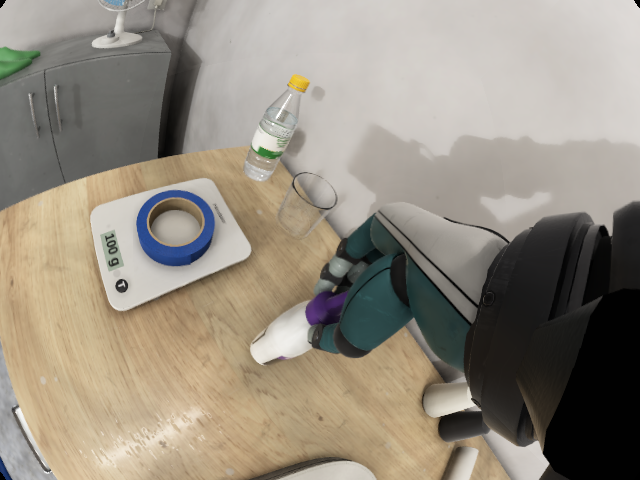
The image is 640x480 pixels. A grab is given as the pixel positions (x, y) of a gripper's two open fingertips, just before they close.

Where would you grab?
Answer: [[279, 192], [321, 227]]

